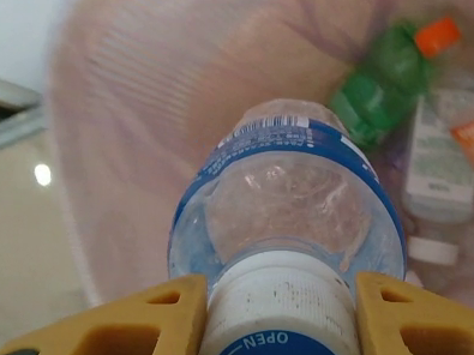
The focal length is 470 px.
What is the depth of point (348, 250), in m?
0.11
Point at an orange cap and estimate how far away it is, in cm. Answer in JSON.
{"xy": [438, 35], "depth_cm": 34.7}
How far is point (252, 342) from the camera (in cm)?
7.2
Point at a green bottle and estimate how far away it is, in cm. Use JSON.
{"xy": [379, 95], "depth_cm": 39.8}
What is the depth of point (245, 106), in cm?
36.1
